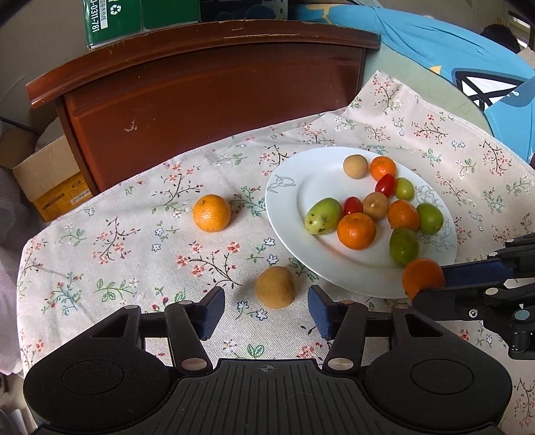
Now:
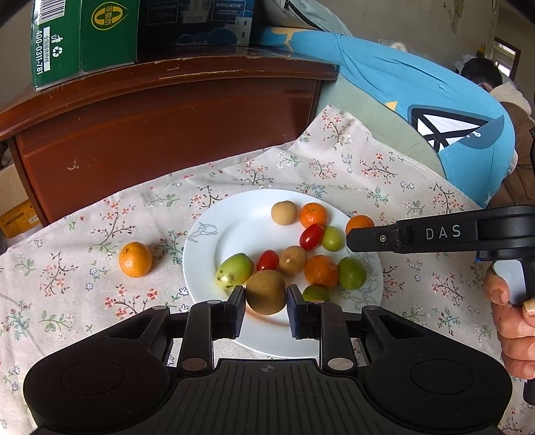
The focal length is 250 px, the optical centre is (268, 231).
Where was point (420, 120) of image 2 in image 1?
[464, 82]
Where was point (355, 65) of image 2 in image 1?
[396, 33]
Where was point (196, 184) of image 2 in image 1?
[262, 144]
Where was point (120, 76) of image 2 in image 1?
[185, 33]
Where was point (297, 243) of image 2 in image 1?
[374, 192]
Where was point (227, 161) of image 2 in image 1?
[286, 125]
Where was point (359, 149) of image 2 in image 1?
[410, 112]
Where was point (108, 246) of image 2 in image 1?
[175, 206]
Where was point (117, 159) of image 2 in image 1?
[178, 120]
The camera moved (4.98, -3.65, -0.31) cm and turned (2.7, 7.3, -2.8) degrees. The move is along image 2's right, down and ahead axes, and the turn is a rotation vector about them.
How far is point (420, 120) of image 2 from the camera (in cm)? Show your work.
Match in image 1: (464, 82)
Lens distortion: too large to triangulate
Depth ≈ 26.9 cm
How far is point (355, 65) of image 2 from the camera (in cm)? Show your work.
Match in image 1: (396, 33)
Lens distortion: too large to triangulate
Depth ≈ 30.9 cm
